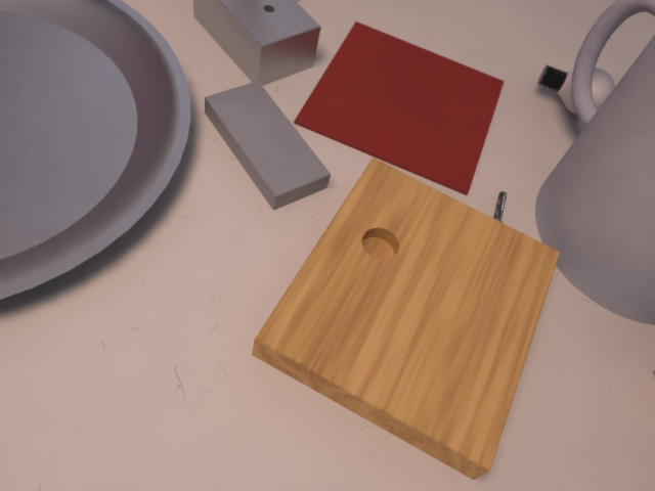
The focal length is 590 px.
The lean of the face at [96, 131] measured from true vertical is 90 deg.
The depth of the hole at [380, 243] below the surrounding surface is 0.7 cm.
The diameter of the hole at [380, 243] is 1.6 cm.
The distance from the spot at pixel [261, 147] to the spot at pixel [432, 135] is 9.4 cm.
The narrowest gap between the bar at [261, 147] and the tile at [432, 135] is 0.8 cm.
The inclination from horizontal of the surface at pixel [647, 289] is 89 deg.
